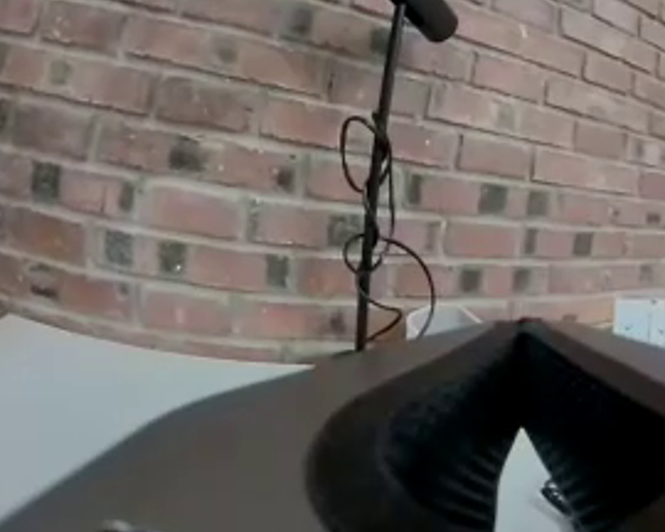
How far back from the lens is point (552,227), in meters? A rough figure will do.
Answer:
About 0.49 m from the camera.
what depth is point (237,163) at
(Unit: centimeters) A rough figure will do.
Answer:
Depth: 44 cm.
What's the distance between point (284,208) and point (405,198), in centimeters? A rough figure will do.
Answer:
I get 14 cm.
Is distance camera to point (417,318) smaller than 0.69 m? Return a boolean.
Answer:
True
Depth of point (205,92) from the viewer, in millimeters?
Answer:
It's about 415 mm away.
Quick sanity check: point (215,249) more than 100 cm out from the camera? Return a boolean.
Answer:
False
